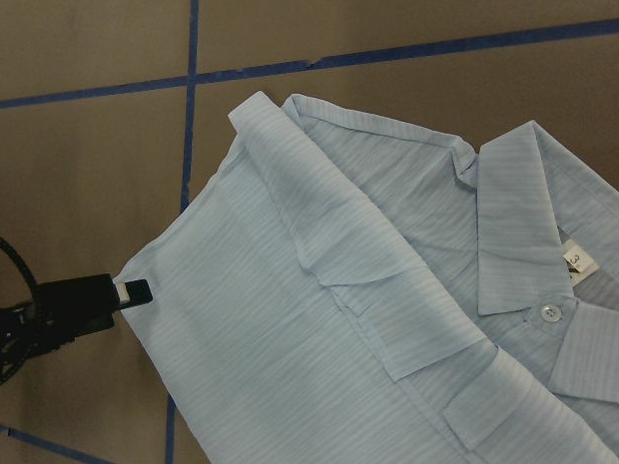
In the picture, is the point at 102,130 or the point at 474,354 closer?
the point at 474,354

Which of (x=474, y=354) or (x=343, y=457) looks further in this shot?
(x=343, y=457)

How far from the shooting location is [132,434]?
457 millimetres

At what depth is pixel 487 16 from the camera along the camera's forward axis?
33.5cm

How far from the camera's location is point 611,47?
0.30 metres

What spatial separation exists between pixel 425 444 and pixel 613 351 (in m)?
0.14

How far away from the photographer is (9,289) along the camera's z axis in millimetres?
541

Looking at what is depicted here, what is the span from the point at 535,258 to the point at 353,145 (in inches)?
6.24

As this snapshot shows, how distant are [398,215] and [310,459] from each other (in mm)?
212

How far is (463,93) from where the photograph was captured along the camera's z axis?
0.34 metres

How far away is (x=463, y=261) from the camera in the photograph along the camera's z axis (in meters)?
0.34

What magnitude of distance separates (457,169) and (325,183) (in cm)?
10.1

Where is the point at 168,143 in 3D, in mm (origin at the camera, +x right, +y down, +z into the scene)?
(-139, -87, 453)

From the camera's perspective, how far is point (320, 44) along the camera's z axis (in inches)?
15.34

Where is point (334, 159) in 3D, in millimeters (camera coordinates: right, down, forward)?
(21, -60, 379)

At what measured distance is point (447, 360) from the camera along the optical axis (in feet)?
1.10

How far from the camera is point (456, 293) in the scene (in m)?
0.34

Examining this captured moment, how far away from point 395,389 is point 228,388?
151 mm

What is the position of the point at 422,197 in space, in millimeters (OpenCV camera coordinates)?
(86, -26, 349)

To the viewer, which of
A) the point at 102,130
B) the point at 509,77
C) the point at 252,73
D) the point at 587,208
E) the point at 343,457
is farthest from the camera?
the point at 102,130

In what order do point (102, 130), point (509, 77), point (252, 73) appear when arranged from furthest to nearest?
point (102, 130) → point (252, 73) → point (509, 77)

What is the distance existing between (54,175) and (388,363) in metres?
0.42
